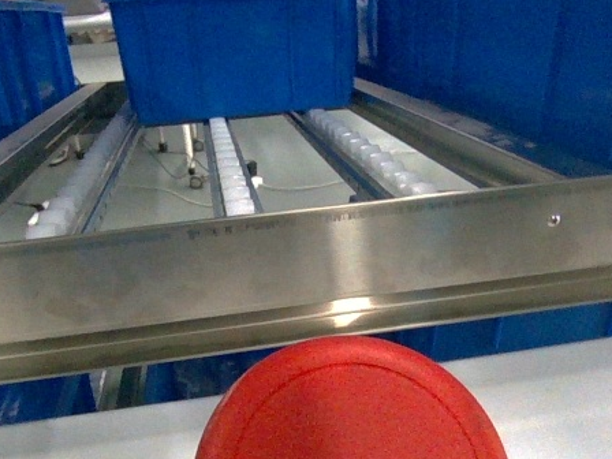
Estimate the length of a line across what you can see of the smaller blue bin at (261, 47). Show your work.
Physical span: about 31.7 cm
Endpoints: (122, 58), (355, 41)
Span in the image = sqrt((355 - 122)^2 + (58 - 41)^2) = 234 px
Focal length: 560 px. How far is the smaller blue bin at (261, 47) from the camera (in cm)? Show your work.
Depth = focal length * physical span / span in the image = 560 * 31.7 / 234 = 75.9 cm
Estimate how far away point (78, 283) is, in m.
0.34
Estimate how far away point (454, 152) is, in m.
0.54
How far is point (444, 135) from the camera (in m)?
0.56
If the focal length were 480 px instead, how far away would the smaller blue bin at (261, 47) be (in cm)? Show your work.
Depth = focal length * physical span / span in the image = 480 * 31.7 / 234 = 65.0 cm
